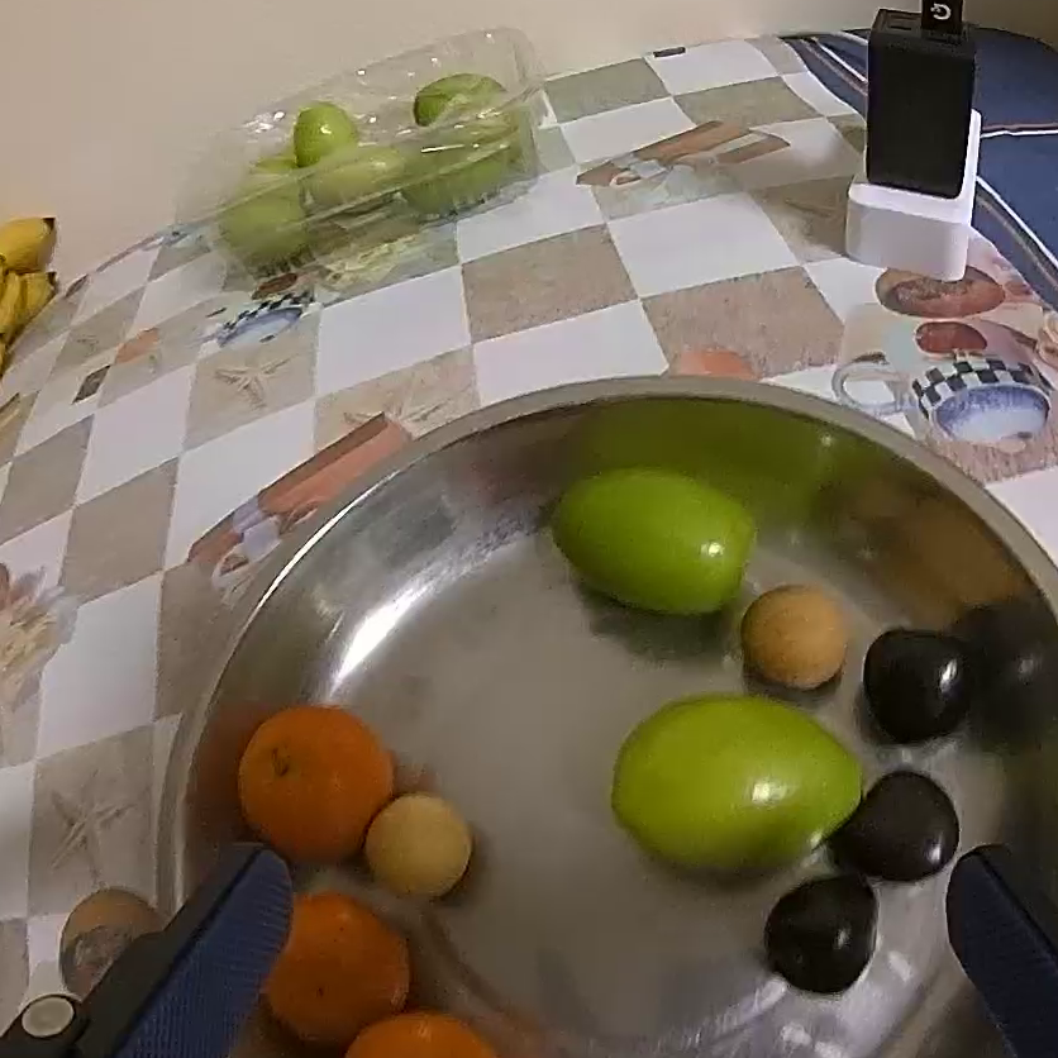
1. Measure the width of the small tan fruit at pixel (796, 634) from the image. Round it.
1 inch.
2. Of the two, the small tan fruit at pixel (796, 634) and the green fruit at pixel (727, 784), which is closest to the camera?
The green fruit.
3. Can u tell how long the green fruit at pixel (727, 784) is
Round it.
2 inches.
